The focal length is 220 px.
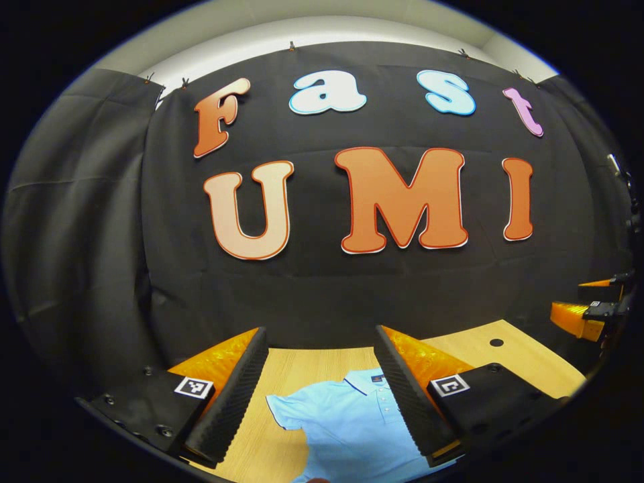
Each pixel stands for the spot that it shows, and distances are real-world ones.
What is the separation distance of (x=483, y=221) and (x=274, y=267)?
676 millimetres

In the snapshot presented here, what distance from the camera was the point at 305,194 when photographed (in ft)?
1.992

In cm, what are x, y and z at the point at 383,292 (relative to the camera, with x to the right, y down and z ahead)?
(18.2, 16.9, 60.0)

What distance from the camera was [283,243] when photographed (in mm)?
638

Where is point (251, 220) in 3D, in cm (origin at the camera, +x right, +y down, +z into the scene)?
(-22.2, -7.6, 65.1)

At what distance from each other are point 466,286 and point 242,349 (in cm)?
68.5

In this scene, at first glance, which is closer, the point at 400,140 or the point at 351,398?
the point at 351,398

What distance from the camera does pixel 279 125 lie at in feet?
2.005

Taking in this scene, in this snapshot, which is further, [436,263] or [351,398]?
[436,263]

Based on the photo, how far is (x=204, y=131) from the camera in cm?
66.0

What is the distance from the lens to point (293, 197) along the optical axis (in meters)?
0.615

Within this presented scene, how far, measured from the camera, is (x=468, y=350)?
0.506 m

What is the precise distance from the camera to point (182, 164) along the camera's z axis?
26.07 inches

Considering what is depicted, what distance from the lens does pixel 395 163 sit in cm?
54.0

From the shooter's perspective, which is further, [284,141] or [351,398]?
[284,141]

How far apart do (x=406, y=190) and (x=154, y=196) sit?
89.0cm

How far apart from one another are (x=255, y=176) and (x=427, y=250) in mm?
576

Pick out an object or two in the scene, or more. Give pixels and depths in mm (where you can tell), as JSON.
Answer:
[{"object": "light-blue polo shirt", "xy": [347, 429]}, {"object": "wooden table", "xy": [293, 365], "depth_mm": 599}]
